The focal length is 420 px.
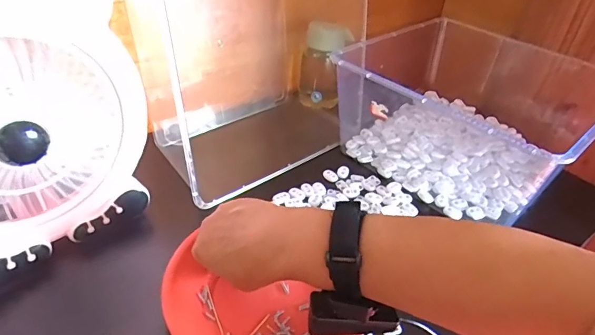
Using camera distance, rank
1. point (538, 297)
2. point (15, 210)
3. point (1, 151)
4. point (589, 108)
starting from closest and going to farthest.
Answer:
point (538, 297) → point (1, 151) → point (15, 210) → point (589, 108)

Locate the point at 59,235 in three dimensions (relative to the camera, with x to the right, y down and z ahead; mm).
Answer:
(-246, 70, 429)

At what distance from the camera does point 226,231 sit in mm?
360

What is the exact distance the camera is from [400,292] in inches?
12.03

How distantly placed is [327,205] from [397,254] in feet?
0.75

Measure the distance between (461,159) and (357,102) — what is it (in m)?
0.17

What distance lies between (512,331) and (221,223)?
9.26 inches

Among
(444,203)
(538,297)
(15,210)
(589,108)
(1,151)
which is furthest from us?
(589,108)

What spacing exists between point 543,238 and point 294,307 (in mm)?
226

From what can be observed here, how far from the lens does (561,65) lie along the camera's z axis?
0.61m

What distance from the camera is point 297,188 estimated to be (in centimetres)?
54.3

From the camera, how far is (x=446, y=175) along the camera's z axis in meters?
0.58

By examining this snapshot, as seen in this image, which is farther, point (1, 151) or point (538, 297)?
point (1, 151)

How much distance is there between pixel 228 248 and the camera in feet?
1.15

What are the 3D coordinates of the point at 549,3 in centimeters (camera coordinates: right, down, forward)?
(35.9, -23.3, 59.2)

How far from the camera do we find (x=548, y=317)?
0.26m

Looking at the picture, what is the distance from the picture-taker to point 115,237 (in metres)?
0.47

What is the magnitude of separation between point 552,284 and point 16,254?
0.45m

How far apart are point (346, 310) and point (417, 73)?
555mm

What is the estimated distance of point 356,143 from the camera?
0.63 metres

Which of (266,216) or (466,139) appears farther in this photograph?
(466,139)

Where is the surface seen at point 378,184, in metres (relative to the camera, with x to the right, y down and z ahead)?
(0.110, 0.023, 0.564)

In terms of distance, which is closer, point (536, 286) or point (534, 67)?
point (536, 286)
